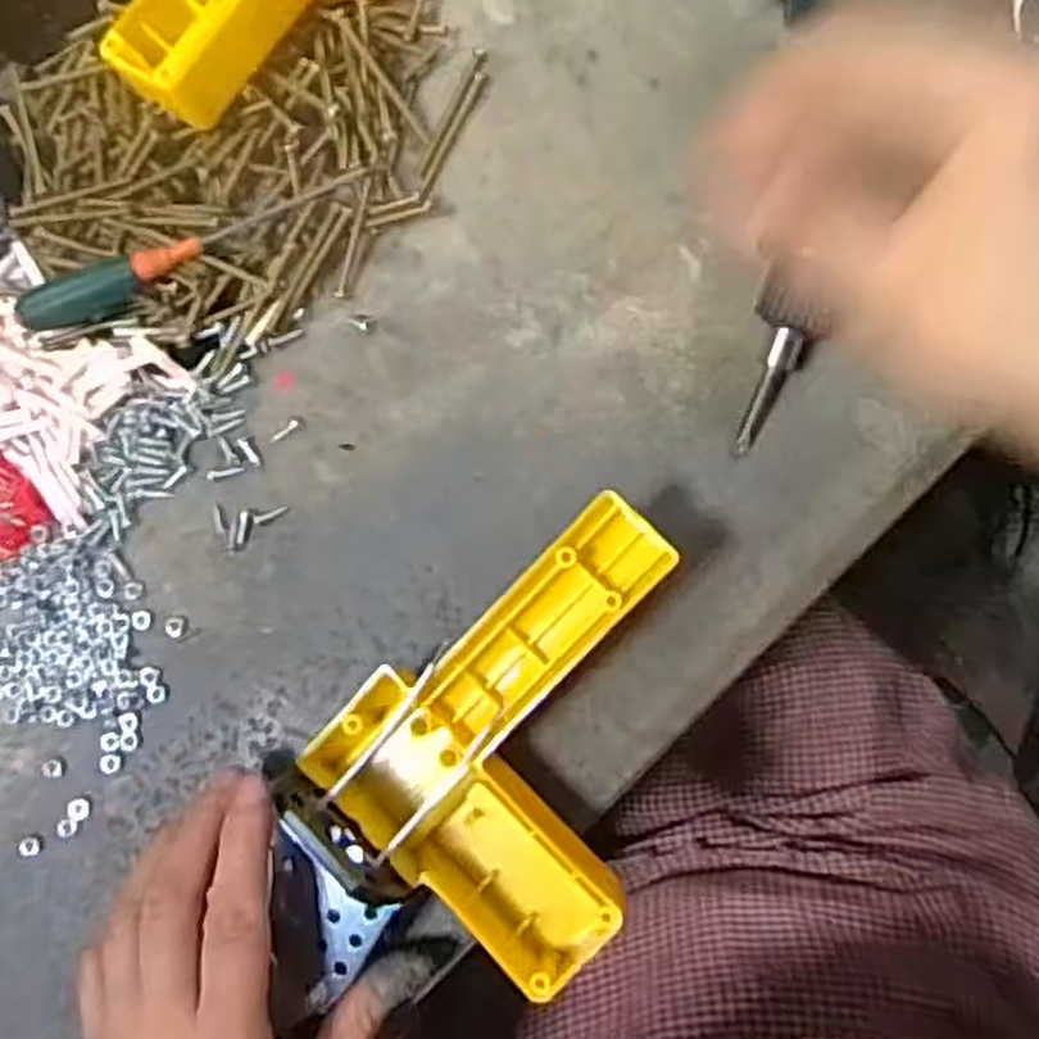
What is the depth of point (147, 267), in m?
0.374
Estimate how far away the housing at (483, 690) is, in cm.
34.2
